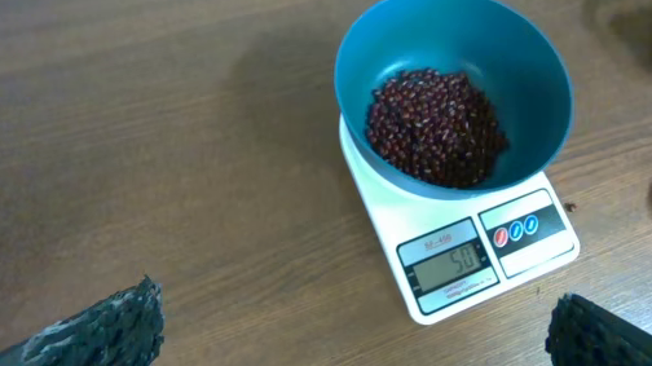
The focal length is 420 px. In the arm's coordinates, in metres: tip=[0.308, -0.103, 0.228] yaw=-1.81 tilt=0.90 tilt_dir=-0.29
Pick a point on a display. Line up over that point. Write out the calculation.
Display: at (453, 263)
Spot straight below the gripper: (339, 348)
Offset right in the picture: about 0.086 m
Offset up in the picture: about 0.062 m
Picture right, in the arm's axes = (cos(yaw), sin(yaw)) = (cos(-1.81), sin(-1.81)) = (-0.237, -0.972)
Picture up, in the arm's axes = (-sin(yaw), cos(yaw)) = (0.972, -0.237)
Move = offset right * picture right + offset up * picture up = 0.086 * (-0.237, -0.972) + 0.062 * (0.972, -0.237) = (0.040, -0.098) m
Target = tip + move = (0.308, -0.103) + (0.040, -0.098) = (0.348, -0.201) m
Distance to move = sqrt(0.040^2 + (-0.098)^2) = 0.106 m
Lined up before the move (within 0.02 m)? 0.106 >= 0.02, so no
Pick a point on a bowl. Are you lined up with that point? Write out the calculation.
Bowl: at (444, 29)
Spot straight below the gripper: (339, 348)
Offset right in the picture: about 0.078 m
Offset up in the picture: about 0.245 m
Picture right, in the arm's axes = (cos(yaw), sin(yaw)) = (cos(-1.81), sin(-1.81)) = (-0.237, -0.972)
Picture up, in the arm's axes = (-sin(yaw), cos(yaw)) = (0.972, -0.237)
Move = offset right * picture right + offset up * picture up = 0.078 * (-0.237, -0.972) + 0.245 * (0.972, -0.237) = (0.220, -0.134) m
Target = tip + move = (0.308, -0.103) + (0.220, -0.134) = (0.528, -0.237) m
Distance to move = sqrt(0.220^2 + (-0.134)^2) = 0.258 m
Lined up (within 0.02 m)? 0.258 >= 0.02, so no
